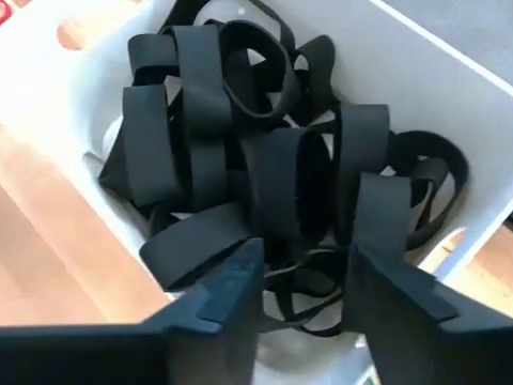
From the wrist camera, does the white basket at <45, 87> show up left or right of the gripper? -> Left
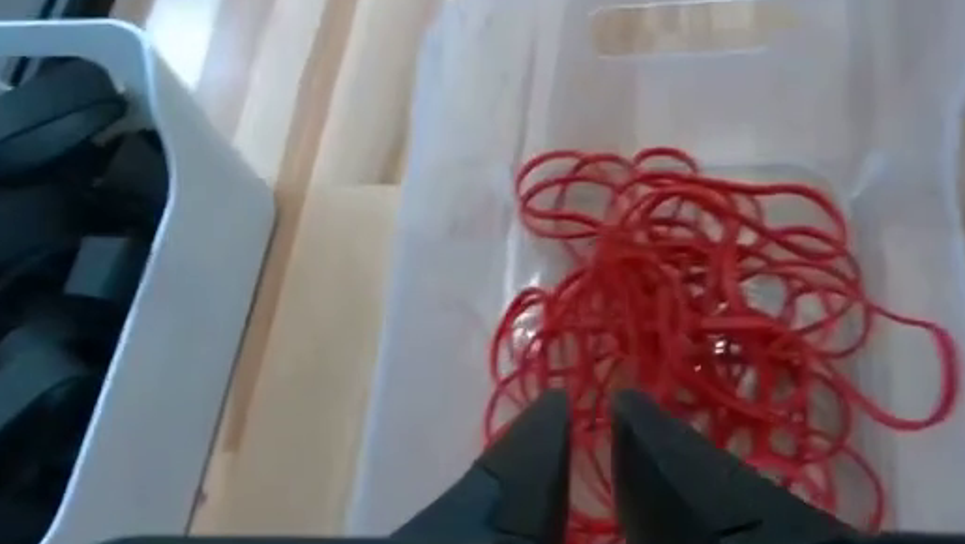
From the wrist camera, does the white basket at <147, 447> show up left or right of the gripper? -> Left
